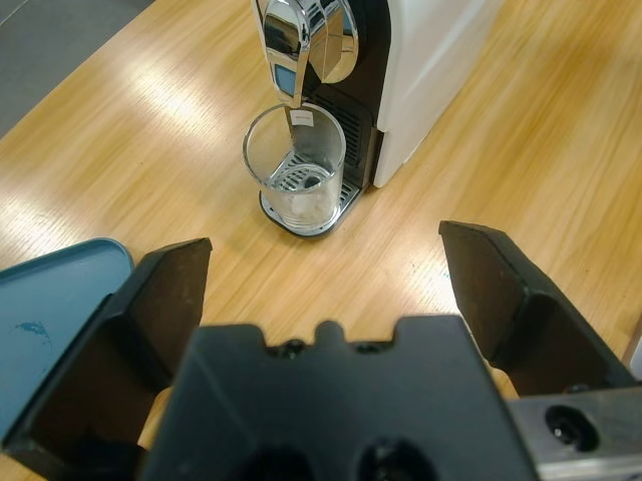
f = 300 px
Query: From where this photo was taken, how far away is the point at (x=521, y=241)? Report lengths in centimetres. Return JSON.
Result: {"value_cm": 29.6}
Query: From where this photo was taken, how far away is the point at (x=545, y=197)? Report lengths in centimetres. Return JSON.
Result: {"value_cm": 30.7}
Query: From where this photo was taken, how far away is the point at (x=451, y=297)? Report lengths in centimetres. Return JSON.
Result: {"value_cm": 28.4}
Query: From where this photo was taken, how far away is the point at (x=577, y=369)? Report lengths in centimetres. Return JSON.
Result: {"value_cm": 6.4}
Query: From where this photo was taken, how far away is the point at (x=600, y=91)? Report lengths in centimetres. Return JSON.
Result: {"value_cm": 34.1}
